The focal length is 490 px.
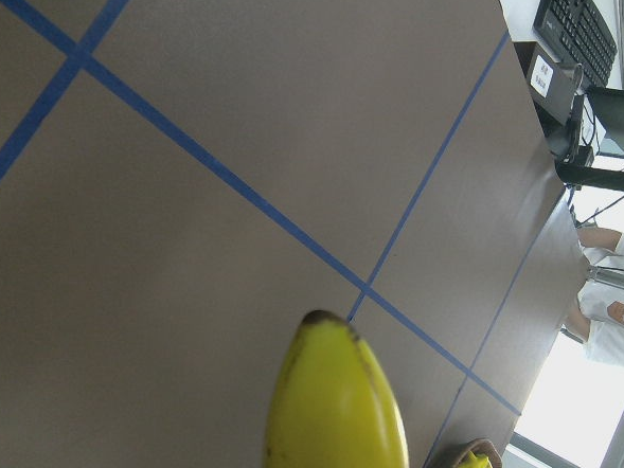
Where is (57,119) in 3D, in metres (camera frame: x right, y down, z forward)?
(-0.160, -0.072, 0.306)

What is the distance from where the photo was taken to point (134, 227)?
0.361 metres

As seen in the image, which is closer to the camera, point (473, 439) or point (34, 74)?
point (34, 74)

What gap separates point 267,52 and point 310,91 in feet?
0.194

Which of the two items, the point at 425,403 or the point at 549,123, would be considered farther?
the point at 549,123

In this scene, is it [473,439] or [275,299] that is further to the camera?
[473,439]

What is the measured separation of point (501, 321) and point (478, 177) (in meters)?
0.345

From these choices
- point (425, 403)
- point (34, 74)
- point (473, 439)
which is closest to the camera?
point (34, 74)

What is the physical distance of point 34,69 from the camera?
11.42 inches

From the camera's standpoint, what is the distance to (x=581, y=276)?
120.4 centimetres

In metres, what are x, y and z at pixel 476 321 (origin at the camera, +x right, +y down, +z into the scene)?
(0.279, 0.149, 0.841)

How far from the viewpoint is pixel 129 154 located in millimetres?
344

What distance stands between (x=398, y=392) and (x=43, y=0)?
0.632m

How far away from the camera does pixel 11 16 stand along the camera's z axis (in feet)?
0.902

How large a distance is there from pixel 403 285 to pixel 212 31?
0.404 m

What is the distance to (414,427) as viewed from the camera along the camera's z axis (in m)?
0.782

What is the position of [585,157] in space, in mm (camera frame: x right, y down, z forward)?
(659, -185, 1191)

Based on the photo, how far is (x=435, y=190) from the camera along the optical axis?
0.636 metres

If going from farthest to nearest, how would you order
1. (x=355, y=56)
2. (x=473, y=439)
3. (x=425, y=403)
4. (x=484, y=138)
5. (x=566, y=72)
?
(x=566, y=72) → (x=473, y=439) → (x=425, y=403) → (x=484, y=138) → (x=355, y=56)

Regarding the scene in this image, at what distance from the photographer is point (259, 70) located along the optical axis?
1.316ft

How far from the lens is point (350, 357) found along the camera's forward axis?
123 mm

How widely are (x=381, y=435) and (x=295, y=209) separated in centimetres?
36.2

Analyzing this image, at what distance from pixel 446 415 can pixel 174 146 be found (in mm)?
706
